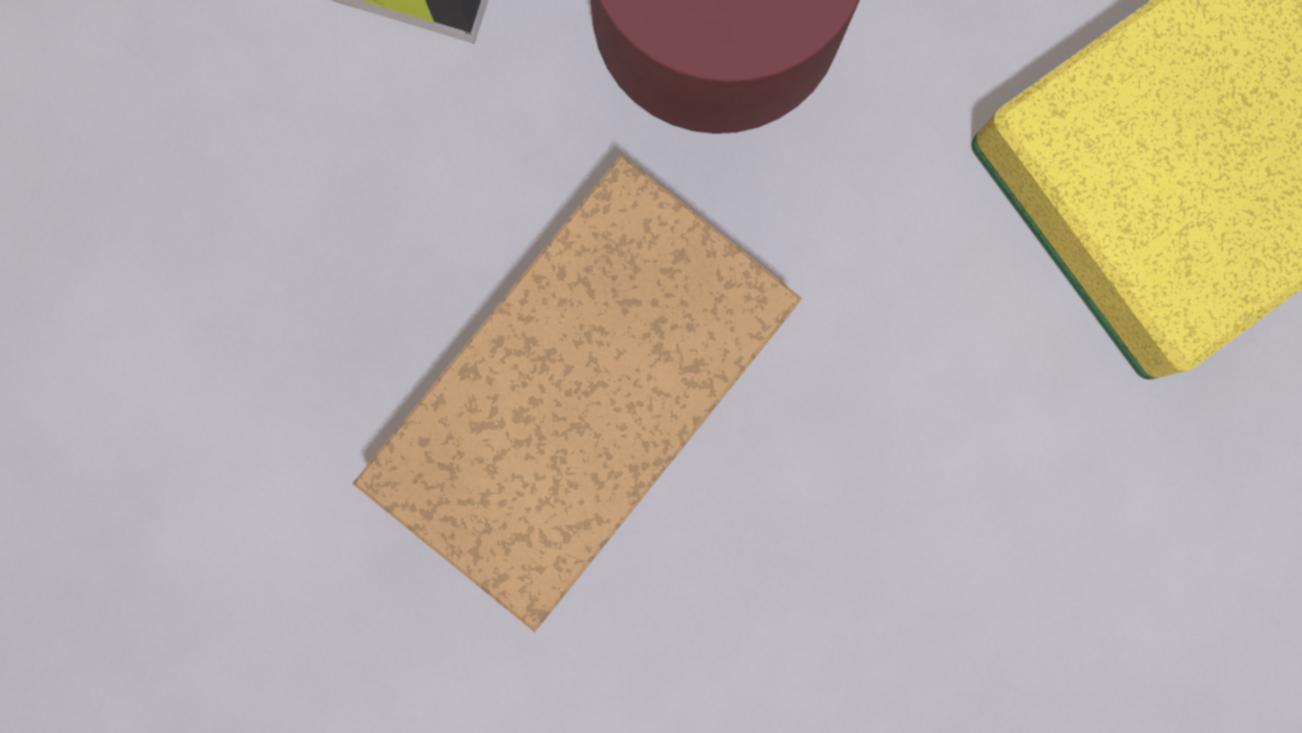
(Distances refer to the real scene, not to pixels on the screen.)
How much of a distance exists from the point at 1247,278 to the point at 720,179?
123 millimetres

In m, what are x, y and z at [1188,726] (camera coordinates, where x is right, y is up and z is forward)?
(0.126, -0.085, 0.413)

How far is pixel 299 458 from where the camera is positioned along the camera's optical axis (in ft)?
1.367

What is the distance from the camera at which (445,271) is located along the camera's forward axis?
42.1 centimetres

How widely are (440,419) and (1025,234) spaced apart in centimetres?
14.8

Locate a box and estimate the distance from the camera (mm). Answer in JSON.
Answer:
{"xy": [577, 393], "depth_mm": 382}

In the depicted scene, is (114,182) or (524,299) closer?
(524,299)

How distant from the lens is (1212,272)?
15.41 inches

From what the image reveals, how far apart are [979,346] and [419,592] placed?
0.476ft

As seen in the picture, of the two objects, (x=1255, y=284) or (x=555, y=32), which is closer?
(x=1255, y=284)

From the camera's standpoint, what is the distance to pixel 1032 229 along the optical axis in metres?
0.420

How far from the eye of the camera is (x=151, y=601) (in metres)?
0.414

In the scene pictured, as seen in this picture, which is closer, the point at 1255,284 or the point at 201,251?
the point at 1255,284

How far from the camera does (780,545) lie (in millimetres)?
416

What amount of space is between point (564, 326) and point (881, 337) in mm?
83

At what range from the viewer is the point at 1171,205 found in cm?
39.3

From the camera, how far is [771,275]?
385 mm

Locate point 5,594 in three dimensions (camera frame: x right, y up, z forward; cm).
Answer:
(-15.2, -5.4, 41.4)
